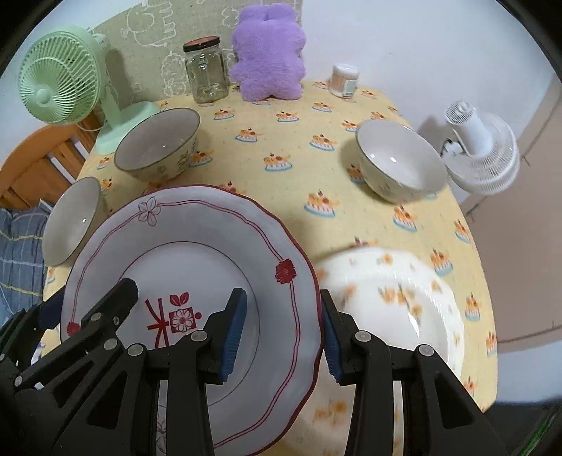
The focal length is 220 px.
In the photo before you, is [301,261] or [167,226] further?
[167,226]

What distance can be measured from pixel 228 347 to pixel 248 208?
0.247 ft

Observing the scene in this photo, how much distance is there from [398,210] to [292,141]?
0.182 metres

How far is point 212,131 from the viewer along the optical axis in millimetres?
316

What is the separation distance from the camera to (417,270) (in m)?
0.172

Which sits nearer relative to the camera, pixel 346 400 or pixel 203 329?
pixel 203 329

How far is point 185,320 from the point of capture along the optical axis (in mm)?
120

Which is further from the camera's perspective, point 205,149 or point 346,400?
point 205,149

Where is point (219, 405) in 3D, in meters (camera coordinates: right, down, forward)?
(-0.035, 0.095, 0.094)

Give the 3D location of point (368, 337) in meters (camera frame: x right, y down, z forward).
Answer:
(0.035, 0.038, 0.074)

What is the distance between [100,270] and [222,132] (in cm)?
28.2

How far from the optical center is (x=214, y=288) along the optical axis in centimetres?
12.6

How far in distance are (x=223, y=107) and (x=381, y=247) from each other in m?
0.366

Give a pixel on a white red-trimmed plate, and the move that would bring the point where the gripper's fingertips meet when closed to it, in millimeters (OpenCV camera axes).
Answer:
(189, 266), offset (-59, -20, 2)

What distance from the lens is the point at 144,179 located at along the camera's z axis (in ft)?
0.719

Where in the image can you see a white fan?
[481, 154]

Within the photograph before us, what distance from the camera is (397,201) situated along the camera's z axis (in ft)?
0.736

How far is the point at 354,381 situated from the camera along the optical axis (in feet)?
0.208

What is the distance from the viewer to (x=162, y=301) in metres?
0.125
